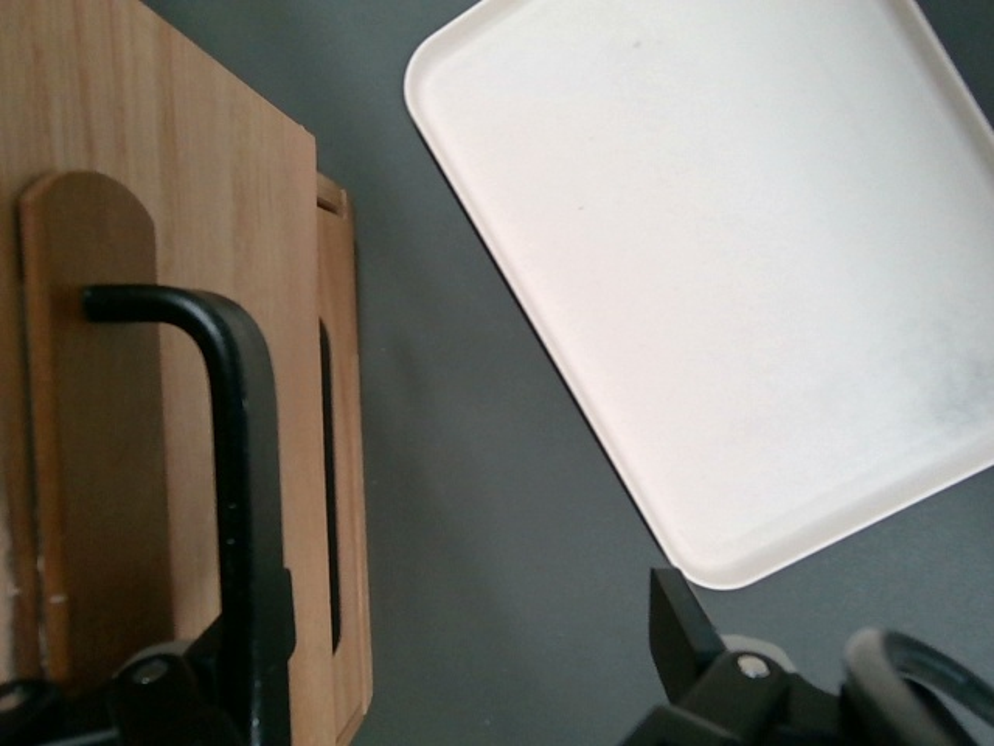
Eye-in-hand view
the handle @ (241, 468) L-R distance from jaws (m; count right as positive): -0.039
the handle @ (241, 468) vertical offset from gripper line, tool frame (m; use signs: + is down): -0.041
Camera frame vertical offset sign from the gripper's centerline for the cream tray @ (699, 250): up
the cream tray @ (699, 250) horizontal side vs hand: right
